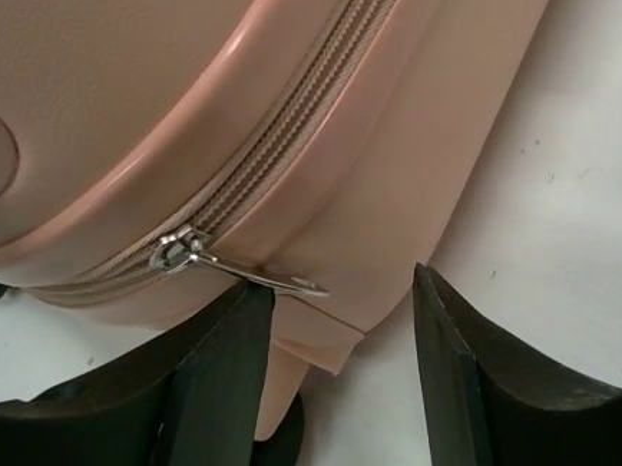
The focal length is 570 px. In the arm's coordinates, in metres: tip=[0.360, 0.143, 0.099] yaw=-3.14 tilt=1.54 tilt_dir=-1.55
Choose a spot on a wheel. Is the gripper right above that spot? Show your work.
Wheel: pixel (275, 456)
Where the gripper would land: (342, 279)
Gap right in the image ~ -0.071 m
Gap up in the image ~ -0.021 m
Image right, in the arm's axes = (cos(yaw), sin(yaw)) = (cos(-3.14), sin(-3.14)) = (-1.000, -0.002)
Image up, in the arm's axes = (-sin(yaw), cos(yaw)) = (0.002, -1.000)
Move = gap right * image right + gap up * image up = -0.071 * (-1.000, -0.002) + (-0.021) * (0.002, -1.000) = (0.071, 0.021) m
Goal = tip + move = (0.360, 0.143) + (0.071, 0.021) = (0.431, 0.164) m
Length of the move = sqrt(0.071**2 + 0.021**2) = 0.074 m
Lined up (within 0.02 m)? 0.074 >= 0.02, so no
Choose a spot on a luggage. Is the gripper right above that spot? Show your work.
Luggage: pixel (189, 76)
Where the gripper would land: (342, 279)
Gap right in the image ~ 0.003 m
Gap up in the image ~ 0.015 m
Image right, in the arm's axes = (cos(yaw), sin(yaw)) = (cos(-3.14), sin(-3.14)) = (-1.000, -0.002)
Image up, in the arm's axes = (-sin(yaw), cos(yaw)) = (0.002, -1.000)
Move = gap right * image right + gap up * image up = 0.003 * (-1.000, -0.002) + 0.015 * (0.002, -1.000) = (-0.003, -0.015) m
Goal = tip + move = (0.360, 0.143) + (-0.003, -0.015) = (0.357, 0.128) m
Length of the move = sqrt((-0.003)**2 + (-0.015)**2) = 0.015 m
Lined up (within 0.02 m)? 0.015 < 0.02, so yes
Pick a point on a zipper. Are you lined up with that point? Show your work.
Zipper: pixel (176, 245)
Where the gripper would land: (342, 279)
Gap right in the image ~ -0.019 m
Gap up in the image ~ -0.005 m (measured parallel to the ground, though from here the point appears above the landing spot)
Image right, in the arm's axes = (cos(yaw), sin(yaw)) = (cos(-3.14), sin(-3.14)) = (-1.000, -0.002)
Image up, in the arm's axes = (-sin(yaw), cos(yaw)) = (0.002, -1.000)
Move = gap right * image right + gap up * image up = -0.019 * (-1.000, -0.002) + (-0.005) * (0.002, -1.000) = (0.019, 0.005) m
Goal = tip + move = (0.360, 0.143) + (0.019, 0.005) = (0.379, 0.148) m
Length of the move = sqrt(0.019**2 + 0.005**2) = 0.01965 m
Lined up (within 0.02 m)? 0.01965 < 0.02, so yes
